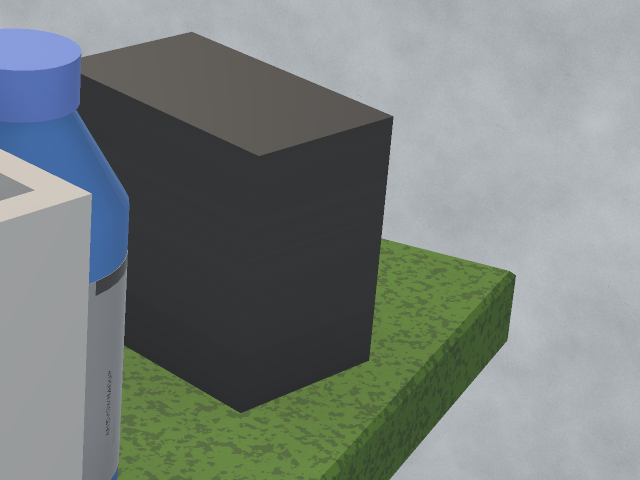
Input: Check whether the distance from the camera to the block at (241, 214) is below 16 inches. (Y/N)
Output: N
Input: Would the surface at (228, 97) be more than 52 inches from the camera in this shot? (Y/N)
Output: N
Input: The surface at (124, 154) or the surface at (27, 409), which one's closer? Reply in plain English.
Output: It looks like the surface at (27, 409) is nearer.
Input: How far are the block at (241, 214) and the surface at (570, 300) from each other? Give it in inches. Reply in plain English.
Output: About 18.6 inches.
